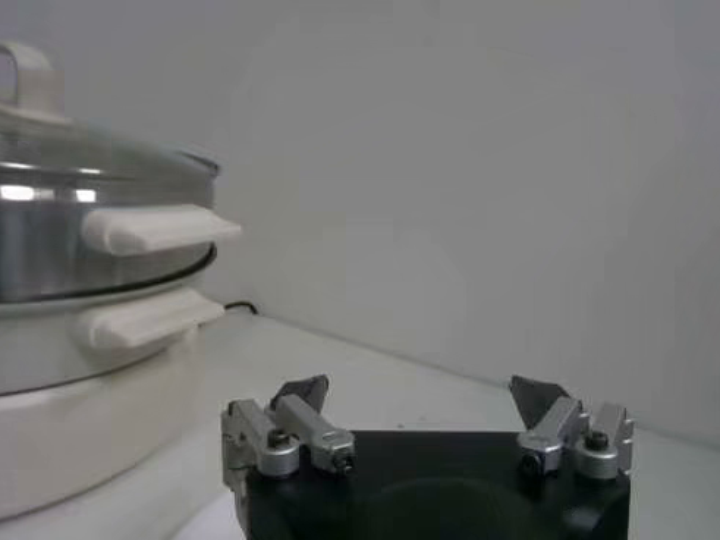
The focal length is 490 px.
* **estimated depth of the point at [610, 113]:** 49 cm
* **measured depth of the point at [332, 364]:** 58 cm
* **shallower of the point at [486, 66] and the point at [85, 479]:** the point at [85, 479]
